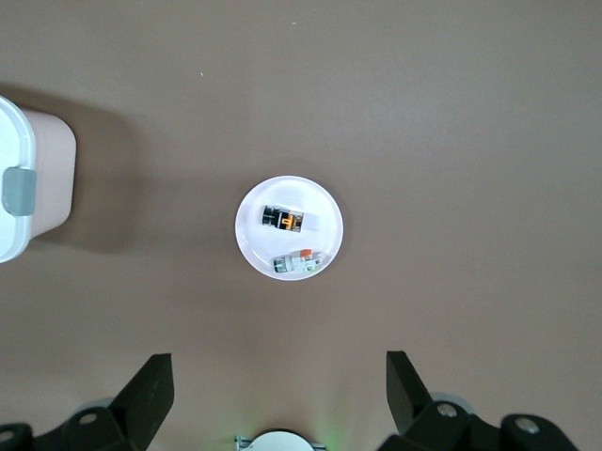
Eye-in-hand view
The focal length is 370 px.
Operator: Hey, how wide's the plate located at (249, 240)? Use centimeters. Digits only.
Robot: 19
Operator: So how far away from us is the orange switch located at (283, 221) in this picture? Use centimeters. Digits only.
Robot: 63
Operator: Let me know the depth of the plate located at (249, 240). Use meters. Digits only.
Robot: 0.64
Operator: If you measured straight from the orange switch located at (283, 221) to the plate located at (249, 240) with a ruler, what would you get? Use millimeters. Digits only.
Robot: 71
